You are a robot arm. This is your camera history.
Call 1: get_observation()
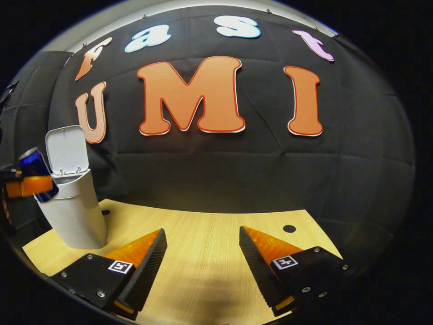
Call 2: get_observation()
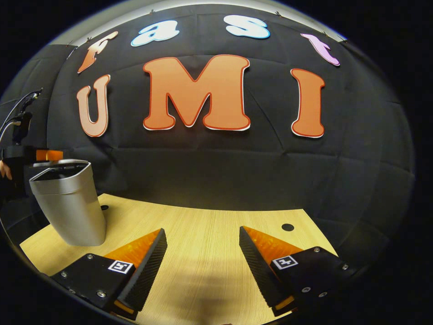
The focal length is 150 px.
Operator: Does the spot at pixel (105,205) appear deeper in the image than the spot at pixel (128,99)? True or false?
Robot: true
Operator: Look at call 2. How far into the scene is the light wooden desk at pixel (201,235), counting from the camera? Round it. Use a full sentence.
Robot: The light wooden desk at pixel (201,235) has a depth from the camera of 0.43 m.
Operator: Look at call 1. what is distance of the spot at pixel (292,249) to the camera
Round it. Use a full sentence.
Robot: The camera is separated from the spot at pixel (292,249) by 0.09 m.
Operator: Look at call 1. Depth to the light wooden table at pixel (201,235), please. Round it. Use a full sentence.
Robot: From where the picture was taken, the light wooden table at pixel (201,235) is about 0.44 m away.
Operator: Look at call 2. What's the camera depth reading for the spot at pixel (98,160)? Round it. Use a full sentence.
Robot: The camera depth at the spot at pixel (98,160) is 0.52 m.
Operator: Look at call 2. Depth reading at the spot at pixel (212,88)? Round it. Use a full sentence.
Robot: From the lens, the spot at pixel (212,88) is about 0.40 m away.
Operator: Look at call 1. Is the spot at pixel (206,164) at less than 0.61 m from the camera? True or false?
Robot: true
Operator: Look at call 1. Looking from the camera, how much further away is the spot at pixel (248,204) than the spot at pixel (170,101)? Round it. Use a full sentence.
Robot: From the camera, the spot at pixel (248,204) is more distant than the spot at pixel (170,101) by 0.13 m.
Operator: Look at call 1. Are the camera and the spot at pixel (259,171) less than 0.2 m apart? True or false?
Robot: false
